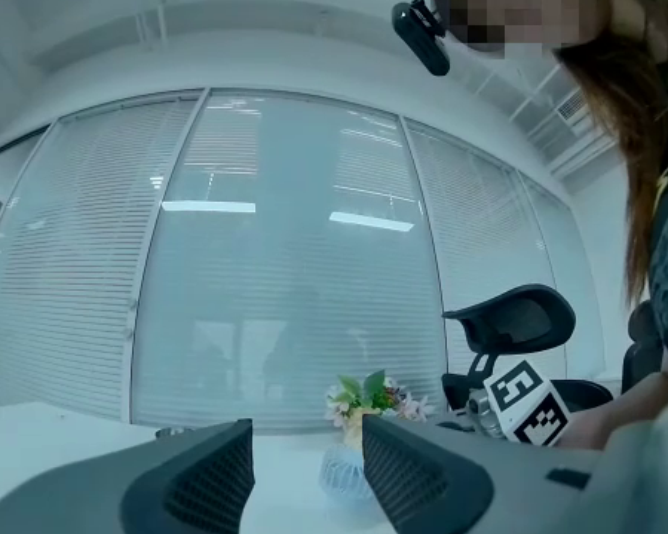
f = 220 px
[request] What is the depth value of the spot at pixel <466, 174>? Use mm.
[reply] approx. 1240 mm
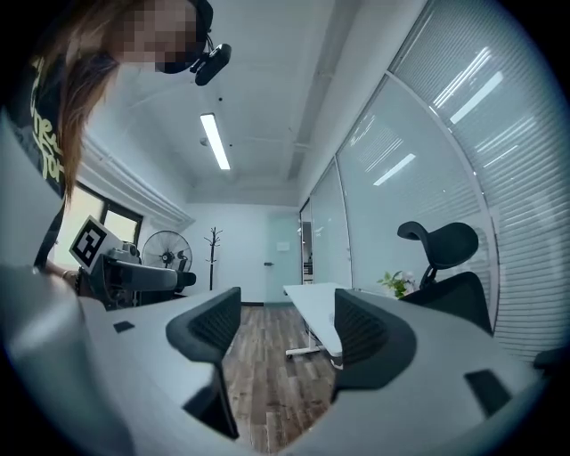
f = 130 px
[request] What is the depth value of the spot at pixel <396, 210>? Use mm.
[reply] approx. 723 mm
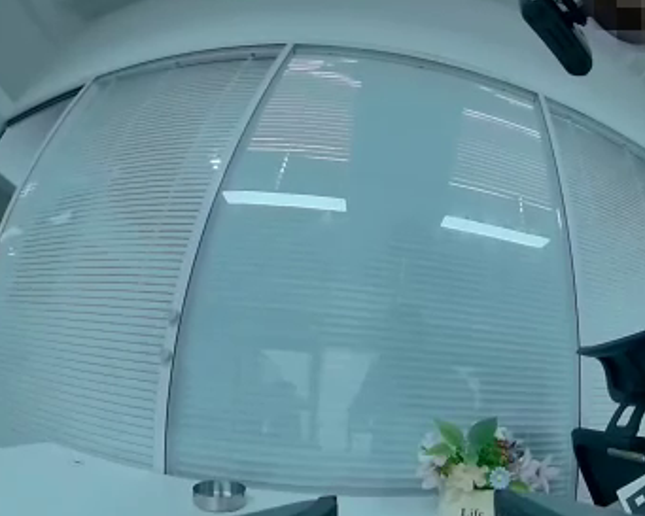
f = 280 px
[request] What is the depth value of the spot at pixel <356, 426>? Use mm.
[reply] approx. 558 mm
